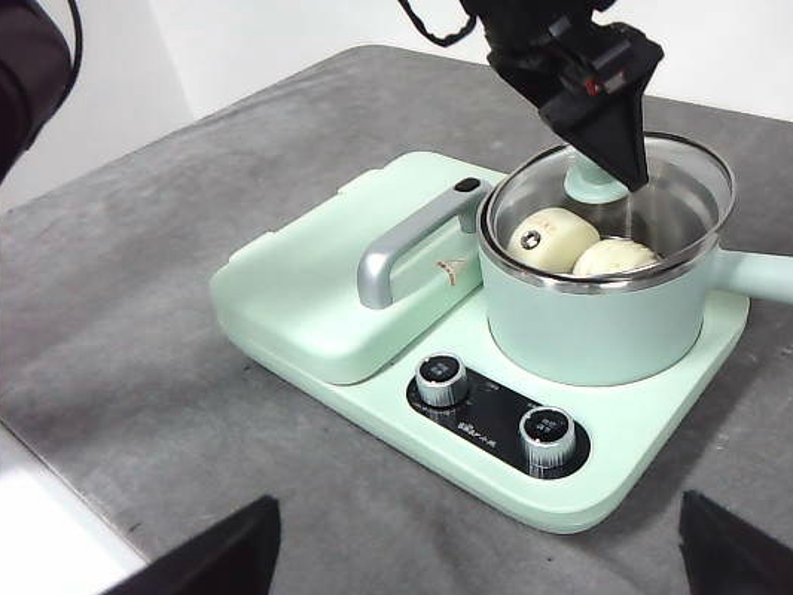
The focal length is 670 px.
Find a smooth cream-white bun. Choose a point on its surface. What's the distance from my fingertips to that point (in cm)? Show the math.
Where the fingertips would meet: pixel (484, 515), depth ≈ 12.3 cm
Smooth cream-white bun: pixel (551, 237), depth ≈ 44.7 cm
Forward = object depth - fingertip depth = 44.7 - 12.3 = 32.4 cm
Right of the fingertips ≈ 4.7 cm
Down from the fingertips ≈ -10.8 cm
Distance = √(forward² + right² + down²) = √(32.4² + 4.7² + (-10.8)²) = 34.5 cm
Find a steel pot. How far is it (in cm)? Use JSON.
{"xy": [594, 330], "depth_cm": 40.6}
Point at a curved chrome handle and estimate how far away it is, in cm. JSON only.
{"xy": [458, 201], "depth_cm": 49.2}
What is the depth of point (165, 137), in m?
0.93
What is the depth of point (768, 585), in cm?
9.0
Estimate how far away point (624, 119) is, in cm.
38.8
